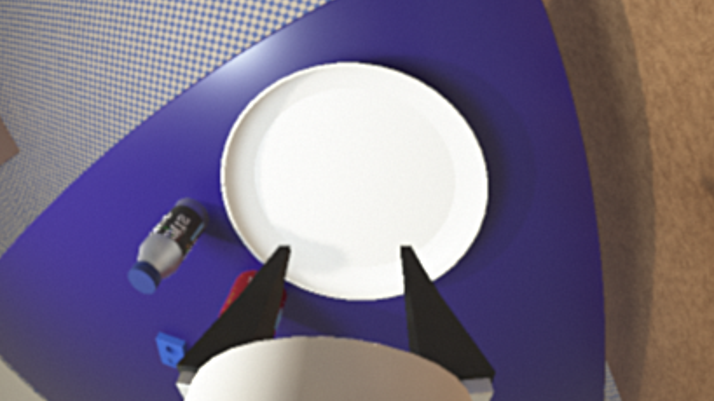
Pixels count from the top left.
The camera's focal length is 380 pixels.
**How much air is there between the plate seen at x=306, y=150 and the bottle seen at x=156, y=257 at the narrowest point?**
Approximately 45 millimeters

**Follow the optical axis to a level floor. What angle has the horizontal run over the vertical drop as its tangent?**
Approximately 31 deg

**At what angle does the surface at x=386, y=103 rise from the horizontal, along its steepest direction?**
Approximately 2 deg

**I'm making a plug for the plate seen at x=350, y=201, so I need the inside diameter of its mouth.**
Approximately 241 millimeters

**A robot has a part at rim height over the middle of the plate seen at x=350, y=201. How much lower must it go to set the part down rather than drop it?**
Approximately 23 millimeters

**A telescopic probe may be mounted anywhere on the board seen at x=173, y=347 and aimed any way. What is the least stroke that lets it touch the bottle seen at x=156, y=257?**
Approximately 235 millimeters

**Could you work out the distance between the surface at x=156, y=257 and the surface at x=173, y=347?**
Approximately 294 millimeters

